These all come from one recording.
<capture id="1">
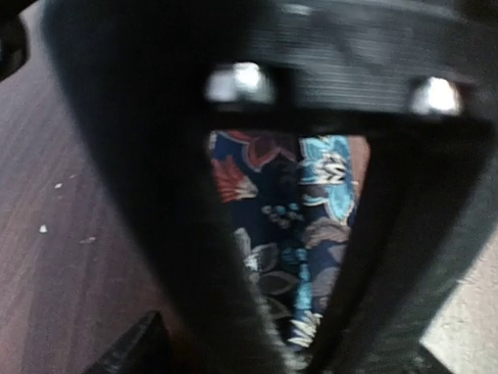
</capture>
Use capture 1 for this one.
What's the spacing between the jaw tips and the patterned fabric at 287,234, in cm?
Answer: It's 3.0 cm.
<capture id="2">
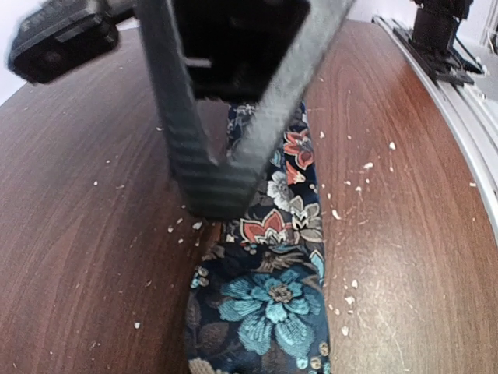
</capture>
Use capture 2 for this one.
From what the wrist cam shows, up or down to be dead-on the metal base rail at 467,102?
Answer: Up in the wrist-cam view.
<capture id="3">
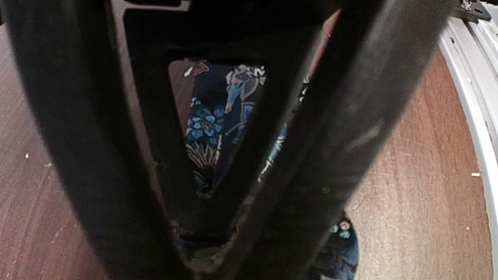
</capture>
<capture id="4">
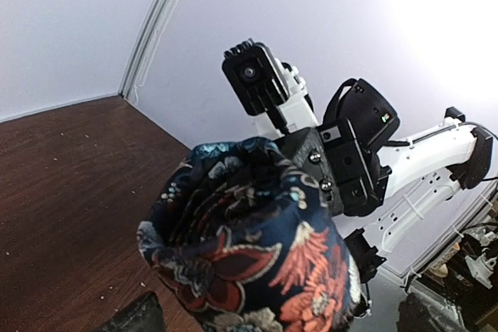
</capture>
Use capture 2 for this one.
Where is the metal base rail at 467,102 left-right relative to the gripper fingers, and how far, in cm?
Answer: 23.4 cm to the right or so.
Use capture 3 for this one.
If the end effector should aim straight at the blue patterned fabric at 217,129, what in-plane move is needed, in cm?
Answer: Move 1.9 cm to the left and 2.6 cm up.
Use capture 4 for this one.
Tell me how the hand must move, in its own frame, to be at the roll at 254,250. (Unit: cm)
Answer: That's 0.7 cm to the left, 3.9 cm up and 0.9 cm back.
